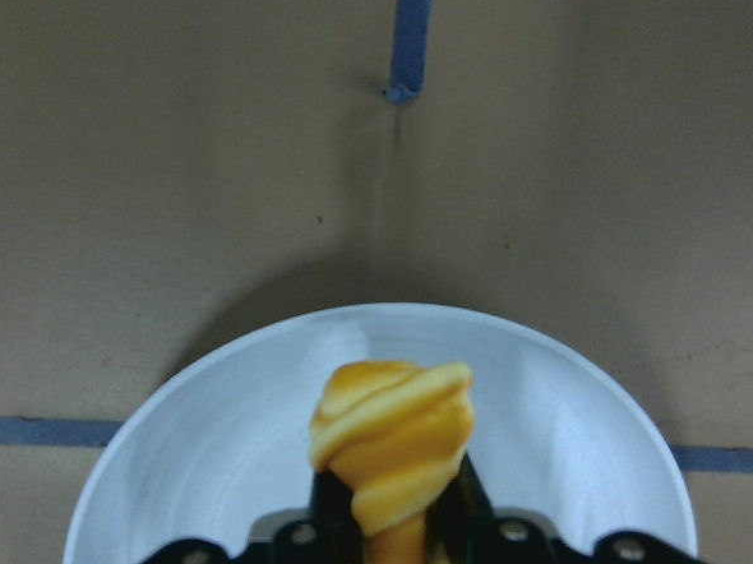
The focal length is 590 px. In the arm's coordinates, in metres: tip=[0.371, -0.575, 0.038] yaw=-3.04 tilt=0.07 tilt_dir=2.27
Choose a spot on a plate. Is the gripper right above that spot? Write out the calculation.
Plate: at (209, 457)
Going straight down, the gripper lands at: (390, 482)
Offset right in the picture ≈ -0.056 m
Offset up in the picture ≈ -0.009 m, ignoring height (the point only appears above the landing spot because of the viewpoint)
Picture right, in the arm's axes = (cos(yaw), sin(yaw)) = (cos(-3.04), sin(-3.04)) = (-0.995, -0.101)
Picture up, in the arm's axes = (-sin(yaw), cos(yaw)) = (0.101, -0.995)
Move = offset right * picture right + offset up * picture up = -0.056 * (-0.995, -0.101) + (-0.009) * (0.101, -0.995) = (0.055, 0.015) m
New position = tip + move = (0.371, -0.575) + (0.055, 0.015) = (0.426, -0.560) m
Distance to move = sqrt(0.055^2 + 0.015^2) = 0.057 m
Lined up (within 0.02 m)? 0.057 >= 0.02, so no
